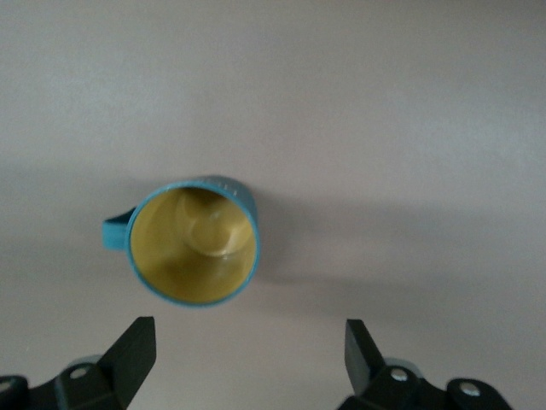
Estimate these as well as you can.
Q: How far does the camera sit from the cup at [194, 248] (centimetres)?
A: Somewhere near 29.9 cm.
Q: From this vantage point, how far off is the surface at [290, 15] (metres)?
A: Depth: 0.272 m.
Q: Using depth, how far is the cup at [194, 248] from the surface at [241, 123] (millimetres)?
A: About 119 mm apart.
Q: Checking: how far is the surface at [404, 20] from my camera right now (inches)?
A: Somewhere near 10.8 in.
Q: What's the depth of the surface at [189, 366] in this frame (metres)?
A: Depth: 0.324 m.
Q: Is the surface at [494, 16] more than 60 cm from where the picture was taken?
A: No.
